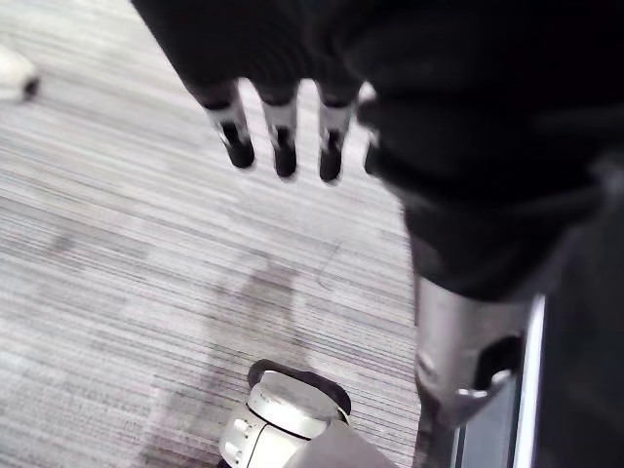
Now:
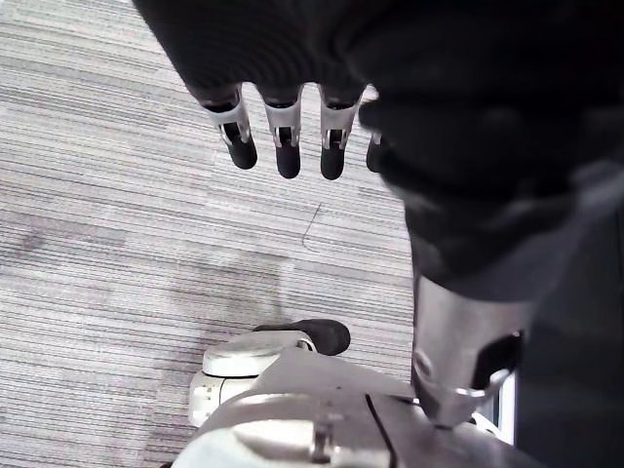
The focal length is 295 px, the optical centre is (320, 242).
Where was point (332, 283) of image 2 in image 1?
[344, 325]
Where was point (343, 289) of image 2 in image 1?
[354, 333]
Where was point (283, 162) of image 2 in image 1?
on the gripper
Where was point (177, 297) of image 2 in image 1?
[187, 317]
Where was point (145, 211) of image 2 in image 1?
[171, 227]
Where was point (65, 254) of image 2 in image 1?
[91, 260]
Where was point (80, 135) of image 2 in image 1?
[125, 149]
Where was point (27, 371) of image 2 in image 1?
[34, 369]
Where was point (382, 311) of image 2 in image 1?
[392, 364]
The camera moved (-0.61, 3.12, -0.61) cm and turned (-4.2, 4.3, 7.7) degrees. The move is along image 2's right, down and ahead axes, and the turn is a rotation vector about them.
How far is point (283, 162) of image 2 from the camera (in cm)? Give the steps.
In image 1: it moves with the camera, so can't triangulate
Estimated depth ≈ 21.0 cm
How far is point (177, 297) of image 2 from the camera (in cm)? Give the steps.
In image 1: (187, 317)
Lens distortion: small
Without the rotation = (187, 317) rotated by (4.2, -4.3, -7.7) degrees = (172, 315)
Parallax in y = 315 − 297 = 18 px
Pixels from centre = 315 − 242 = 73 px
Depth = (focal length × move down − pixels from centre × move ahead) / parallax = (295 × 3.12 − 73 × (-0.61)) / 18 = (920.4 − (-44.53)) / 18 = 964.93 / 18 = 53.6 cm
